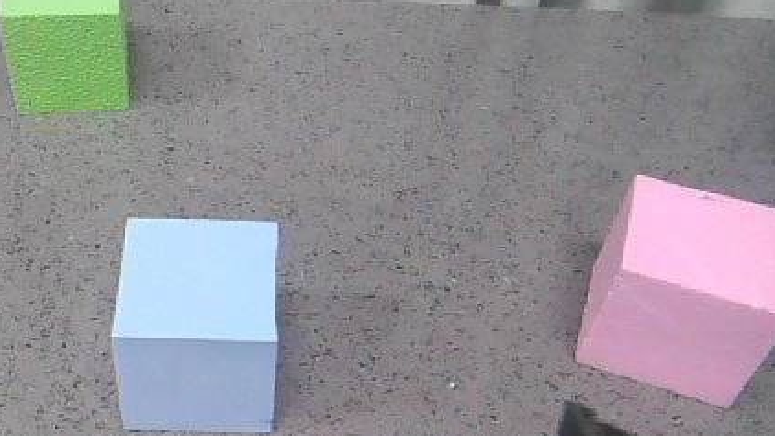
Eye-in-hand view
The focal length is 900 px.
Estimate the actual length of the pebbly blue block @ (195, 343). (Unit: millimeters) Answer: 83 mm
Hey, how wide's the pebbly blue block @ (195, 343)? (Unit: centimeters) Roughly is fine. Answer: 6 cm
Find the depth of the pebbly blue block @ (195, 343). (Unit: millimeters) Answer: 318 mm
